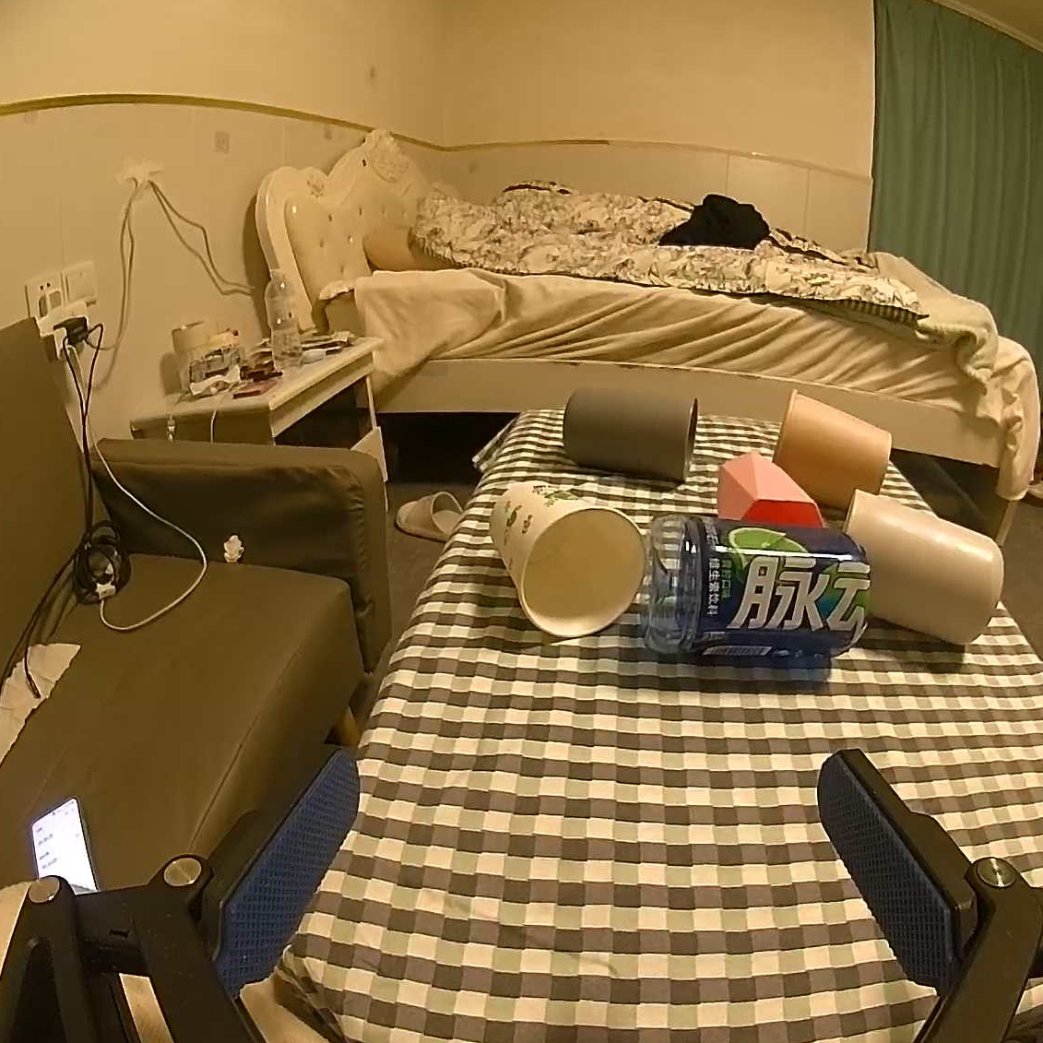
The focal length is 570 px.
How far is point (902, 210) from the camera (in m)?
2.040
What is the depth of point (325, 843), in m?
0.090
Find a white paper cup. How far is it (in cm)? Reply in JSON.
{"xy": [574, 557], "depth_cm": 28.2}
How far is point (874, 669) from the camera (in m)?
0.281
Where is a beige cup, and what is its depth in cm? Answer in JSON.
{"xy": [830, 449], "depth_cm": 38.4}
